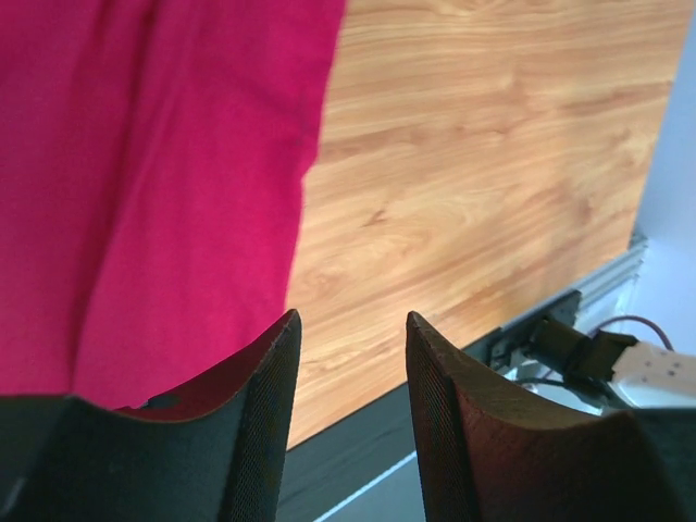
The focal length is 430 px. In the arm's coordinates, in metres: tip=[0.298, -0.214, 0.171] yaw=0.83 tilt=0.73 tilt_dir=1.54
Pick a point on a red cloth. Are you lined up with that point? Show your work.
Red cloth: at (160, 120)
Where the gripper would land if lowered straight down: (213, 213)
Error right in the image ≈ -0.024 m
Error up in the image ≈ 0.058 m
Image right, in the arm's axes = (cos(yaw), sin(yaw)) = (cos(0.83), sin(0.83)) = (0.675, 0.738)
Image up, in the arm's axes = (-sin(yaw), cos(yaw)) = (-0.738, 0.675)
Move = error right × image right + error up × image up = -0.024 × (0.675, 0.738) + 0.058 × (-0.738, 0.675) = (-0.059, 0.021) m
Target = tip + move = (0.298, -0.214) + (-0.059, 0.021) = (0.239, -0.193) m
Distance to move = √((-0.059)² + 0.021²) = 0.063 m
Lined up (within 0.02 m)? 0.063 ≥ 0.02, so no
